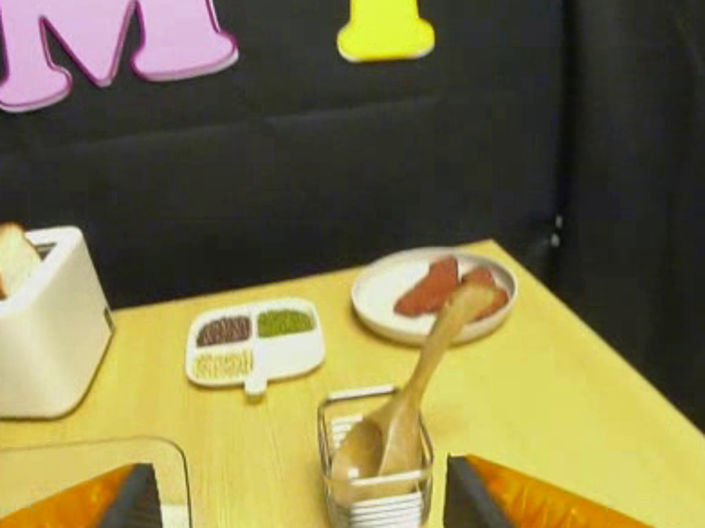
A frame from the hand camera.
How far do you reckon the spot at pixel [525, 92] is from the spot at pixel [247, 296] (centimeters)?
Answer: About 63 centimeters, straight-line.
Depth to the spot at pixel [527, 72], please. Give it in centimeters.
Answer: Somewhere near 95 centimeters.
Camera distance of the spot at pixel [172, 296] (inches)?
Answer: I'd estimate 35 inches.
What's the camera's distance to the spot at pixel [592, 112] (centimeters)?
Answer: About 98 centimeters from the camera.
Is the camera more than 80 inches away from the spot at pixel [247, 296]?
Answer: no
